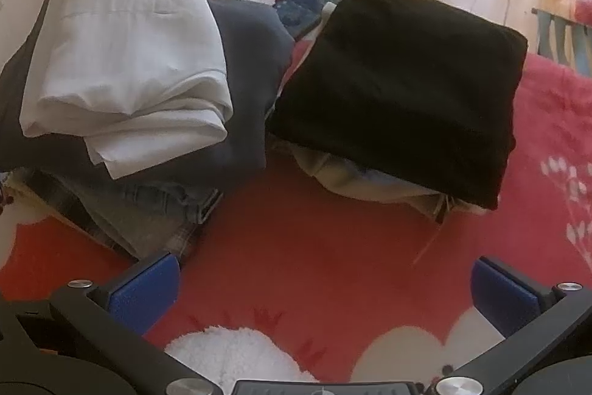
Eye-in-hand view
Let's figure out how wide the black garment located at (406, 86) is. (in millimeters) 211 millimeters.
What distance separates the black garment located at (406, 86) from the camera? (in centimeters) 43.2 centimeters.
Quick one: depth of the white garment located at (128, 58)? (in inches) 11.6 inches.
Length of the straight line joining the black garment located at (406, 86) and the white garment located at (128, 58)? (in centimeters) 25.5 centimeters.
